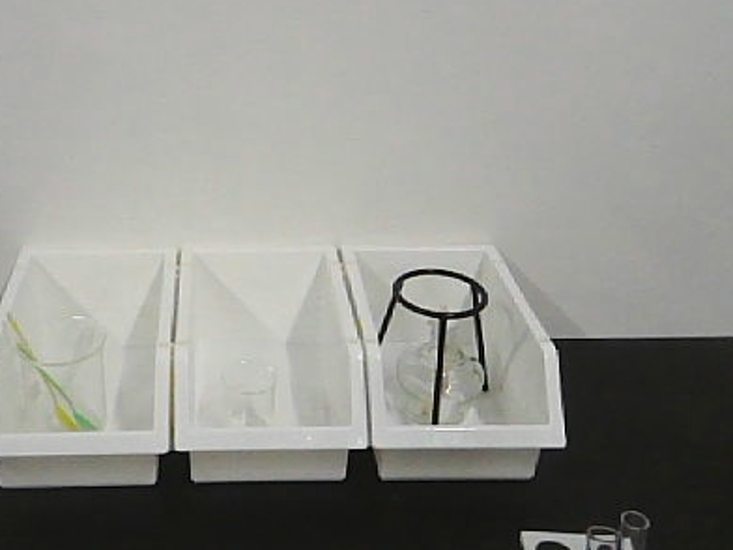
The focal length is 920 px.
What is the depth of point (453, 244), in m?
0.91
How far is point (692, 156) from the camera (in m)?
0.89
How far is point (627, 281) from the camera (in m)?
0.95
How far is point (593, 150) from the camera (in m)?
0.89
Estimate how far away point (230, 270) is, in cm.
91.3
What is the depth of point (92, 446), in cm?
72.5
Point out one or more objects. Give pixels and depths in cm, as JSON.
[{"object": "large glass beaker", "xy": [53, 360], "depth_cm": 91.9}, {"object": "yellow green stirring stick", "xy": [62, 406], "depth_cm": 84.0}, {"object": "clear round glass flask", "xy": [412, 401], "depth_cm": 83.9}, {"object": "small glass beaker", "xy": [251, 380], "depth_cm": 88.0}, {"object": "black wire tripod stand", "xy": [470, 313], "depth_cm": 92.5}]
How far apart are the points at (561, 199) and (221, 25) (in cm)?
37.5
